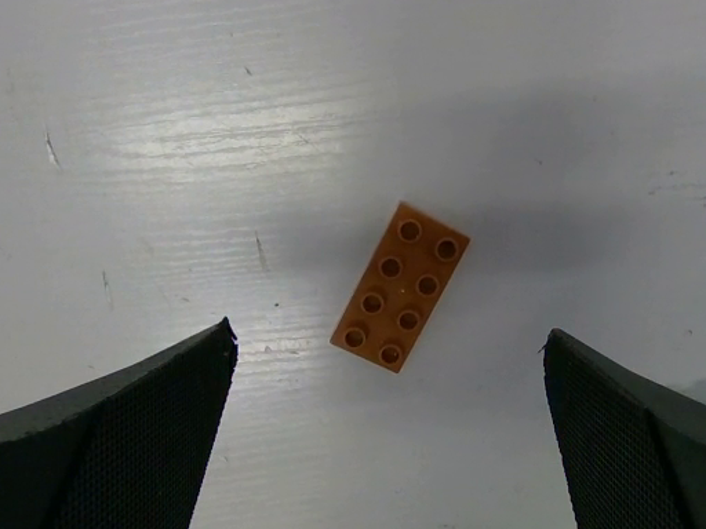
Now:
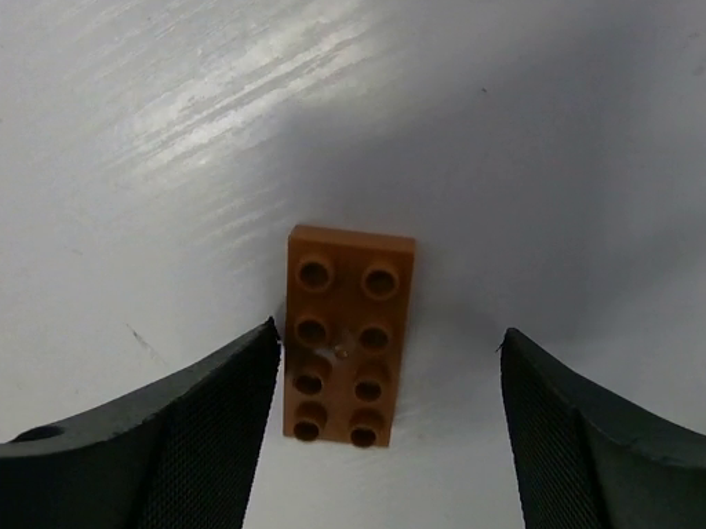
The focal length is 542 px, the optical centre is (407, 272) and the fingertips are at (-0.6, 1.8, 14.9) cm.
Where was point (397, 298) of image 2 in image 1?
[452, 264]
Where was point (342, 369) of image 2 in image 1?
[396, 301]
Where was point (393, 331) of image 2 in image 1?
[440, 287]
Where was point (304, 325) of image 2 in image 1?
[387, 262]
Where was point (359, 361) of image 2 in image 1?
[410, 298]
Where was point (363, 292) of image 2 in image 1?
[434, 251]
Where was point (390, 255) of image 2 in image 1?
[457, 236]
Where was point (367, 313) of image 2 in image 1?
[430, 266]
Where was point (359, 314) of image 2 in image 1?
[424, 266]
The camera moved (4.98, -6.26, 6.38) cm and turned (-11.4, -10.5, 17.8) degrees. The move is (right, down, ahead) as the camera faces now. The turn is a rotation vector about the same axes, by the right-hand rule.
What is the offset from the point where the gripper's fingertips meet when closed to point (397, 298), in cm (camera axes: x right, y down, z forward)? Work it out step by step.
Same point in image 1: (452, 264)
Lens distortion: small
With the camera's turn undone = (452, 264) rotated by (11.4, 10.5, -17.8) degrees = (534, 123)
Parallax in y = 123 - 298 = -175 px
Pixels from centre = 123 - 272 = -149 px
Depth = (focal length · move down - pixels from centre · move ahead) / parallax = (542 · (-6.26) - (-149) · 6.38) / (-175) = (-3392.92 - (-950.62)) / (-175) = -2442.3 / (-175) = 14.0 cm
Right of the camera = (x - centre x) · depth / focal length = (397 - 407) · 14.0 / 542 = -0.3 cm
Down from the camera = (y - centre y) · depth / focal length = (298 - 272) · 14.0 / 542 = 0.7 cm
Offset = (right, down, depth) - fingertips = (-0.3, 0.7, 14.0) - (-0.6, 1.8, 14.9) = (0.3, -1.1, -0.9) cm
Between the fingers? maybe
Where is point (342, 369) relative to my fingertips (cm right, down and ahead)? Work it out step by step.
Same point in image 1: (396, 301)
Lens distortion: small
With the camera's turn undone = (396, 301) rotated by (11.4, 10.5, -17.8) degrees = (488, 180)
Parallax in y = 180 - 369 = -189 px
Pixels from centre = 180 - 272 = -92 px
Depth = (focal length · move down - pixels from centre · move ahead) / parallax = (542 · (-6.26) - (-92) · 6.38) / (-189) = (-3392.92 - (-586.96)) / (-189) = -2805.96 / (-189) = 14.8 cm
Right of the camera = (x - centre x) · depth / focal length = (342 - 407) · 14.8 / 542 = -1.8 cm
Down from the camera = (y - centre y) · depth / focal length = (369 - 272) · 14.8 / 542 = 2.6 cm
Offset = (right, down, depth) - fingertips = (-1.8, 2.6, 14.8) - (-0.6, 1.8, 14.9) = (-1.2, 0.8, -0.1) cm
Between the fingers? yes
